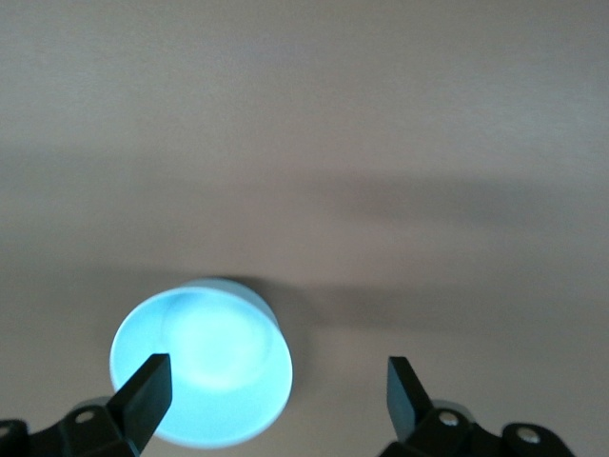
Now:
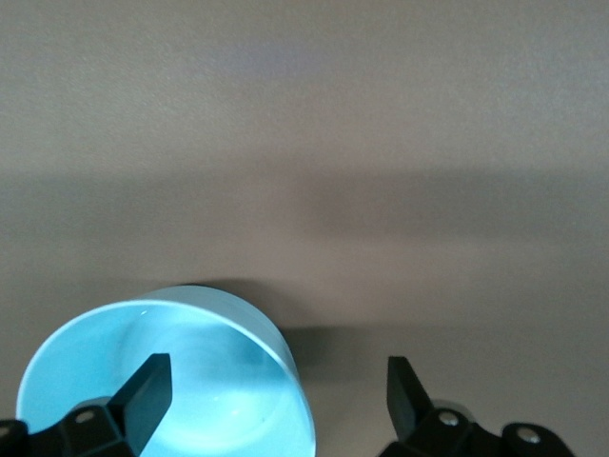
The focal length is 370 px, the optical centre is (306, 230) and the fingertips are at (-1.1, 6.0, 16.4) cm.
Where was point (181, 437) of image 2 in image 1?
[205, 383]
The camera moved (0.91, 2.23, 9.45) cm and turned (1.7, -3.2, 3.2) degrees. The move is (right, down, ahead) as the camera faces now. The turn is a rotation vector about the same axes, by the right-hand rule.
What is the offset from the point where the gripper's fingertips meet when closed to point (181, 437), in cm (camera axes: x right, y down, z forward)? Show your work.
Same point in image 1: (205, 383)
Lens distortion: small
Corrected for the turn = (205, 383) rotated by (-1.7, 3.2, -3.2) degrees = (235, 399)
Shift in x = 235 - 181 = 54 px
Pixels from centre = 235 - 306 = -71 px
Depth = (focal length · move right - pixels from centre · move ahead) / shift = (370 · 0.91 - (-71) · 9.45) / 54 = (336.7 - (-670.95)) / 54 = 1007.65 / 54 = 18.7 cm
Right of the camera ≈ -6.4 cm
Down from the camera ≈ 10.6 cm
From the fingertips = (right, down, depth) - fingertips = (-6.4, 10.6, 18.7) - (-1.1, 6.0, 16.4) = (-5.3, 4.6, 2.3) cm
Would the fingertips close on that exact spot? no
